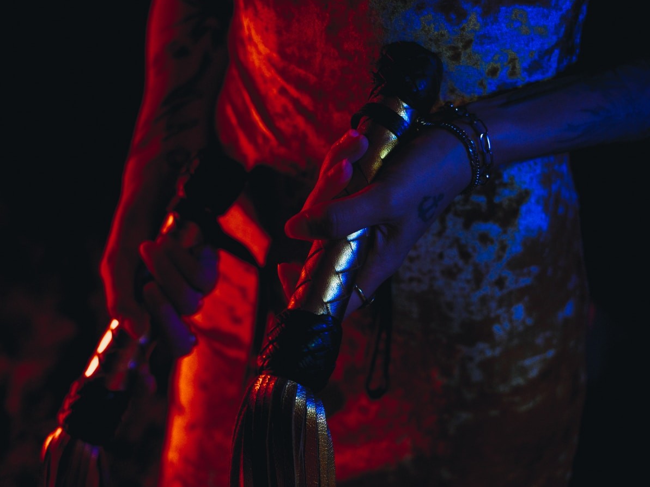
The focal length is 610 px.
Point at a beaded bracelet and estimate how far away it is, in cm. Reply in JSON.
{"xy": [467, 141], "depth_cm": 40.0}
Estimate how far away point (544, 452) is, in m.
0.549
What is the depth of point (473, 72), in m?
0.455
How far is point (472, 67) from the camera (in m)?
0.454
